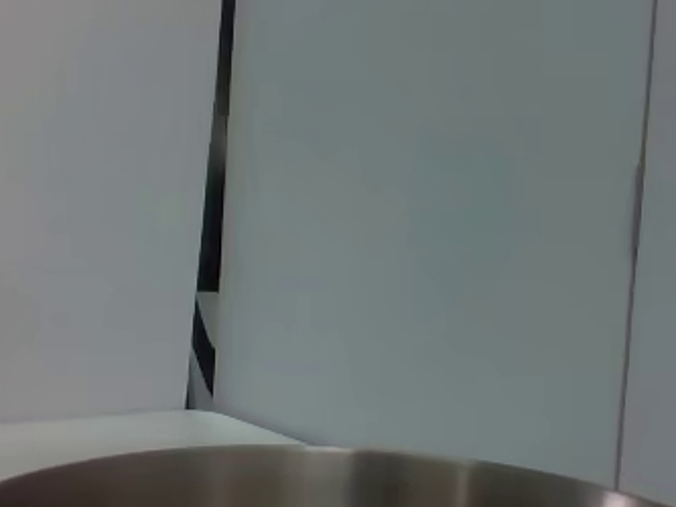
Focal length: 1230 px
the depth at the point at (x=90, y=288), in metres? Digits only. 0.918
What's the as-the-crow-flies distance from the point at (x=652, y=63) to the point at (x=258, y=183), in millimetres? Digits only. 362
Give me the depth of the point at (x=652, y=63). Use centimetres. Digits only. 63.7
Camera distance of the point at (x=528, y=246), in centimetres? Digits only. 70.6
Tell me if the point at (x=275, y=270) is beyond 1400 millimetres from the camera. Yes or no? no
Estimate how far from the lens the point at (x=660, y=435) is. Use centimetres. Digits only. 63.6
